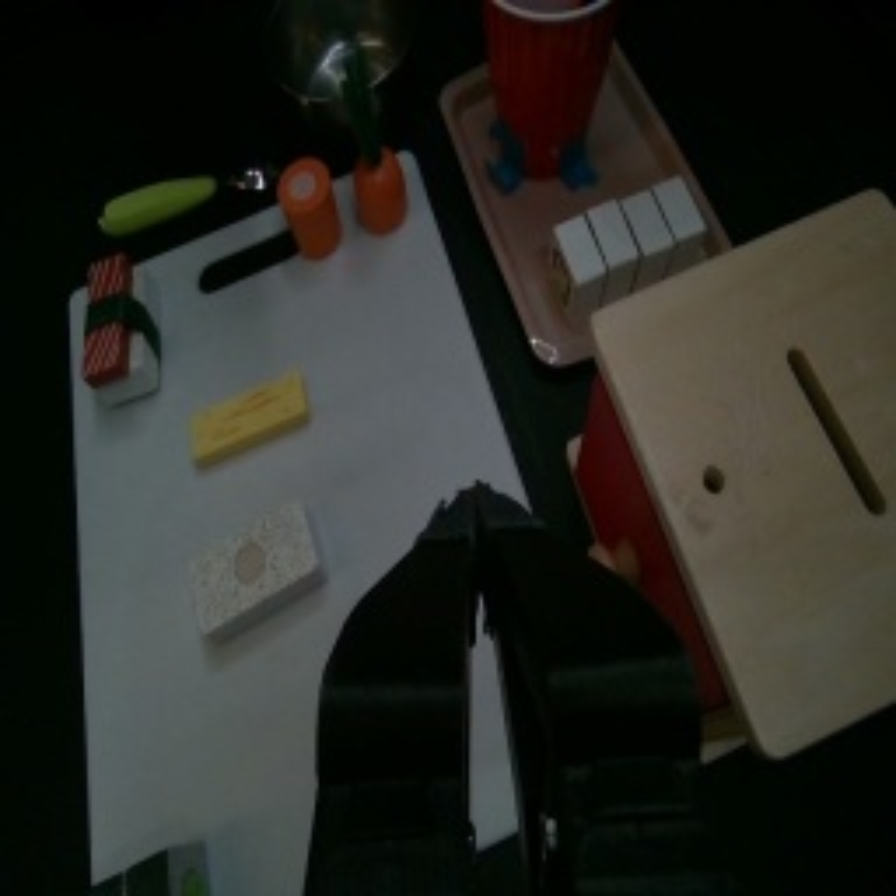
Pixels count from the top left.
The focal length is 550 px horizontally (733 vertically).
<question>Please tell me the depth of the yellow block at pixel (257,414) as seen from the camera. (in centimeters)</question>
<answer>About 35.1 cm</answer>
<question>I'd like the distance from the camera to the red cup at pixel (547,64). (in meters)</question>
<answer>About 0.339 m</answer>
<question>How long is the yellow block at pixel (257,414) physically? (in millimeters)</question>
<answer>About 75 mm</answer>
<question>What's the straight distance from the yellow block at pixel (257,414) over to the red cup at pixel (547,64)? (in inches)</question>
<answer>About 9.7 in</answer>
